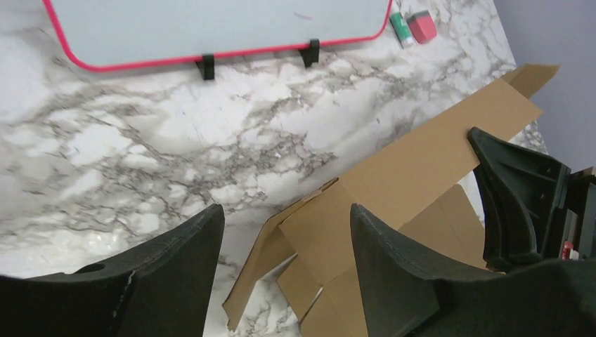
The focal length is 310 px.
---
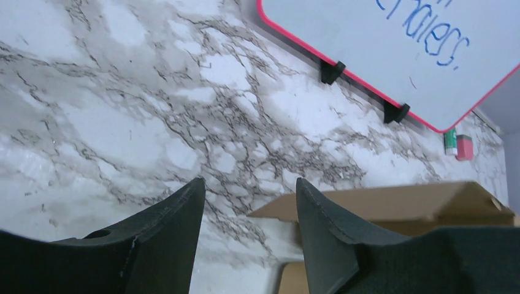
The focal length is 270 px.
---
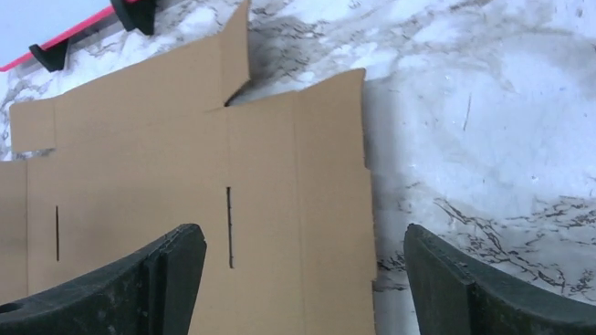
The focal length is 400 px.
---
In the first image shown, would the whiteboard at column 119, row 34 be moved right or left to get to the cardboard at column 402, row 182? Right.
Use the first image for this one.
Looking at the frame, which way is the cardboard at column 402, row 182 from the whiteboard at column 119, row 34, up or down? Down.
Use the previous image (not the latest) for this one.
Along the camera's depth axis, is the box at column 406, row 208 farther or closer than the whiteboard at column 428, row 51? Closer.
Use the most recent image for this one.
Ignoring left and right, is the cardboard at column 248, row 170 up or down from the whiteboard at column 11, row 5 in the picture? Down.
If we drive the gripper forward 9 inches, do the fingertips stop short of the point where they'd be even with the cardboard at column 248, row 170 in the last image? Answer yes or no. No.
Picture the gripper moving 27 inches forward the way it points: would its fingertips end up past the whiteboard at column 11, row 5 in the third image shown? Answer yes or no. Yes.
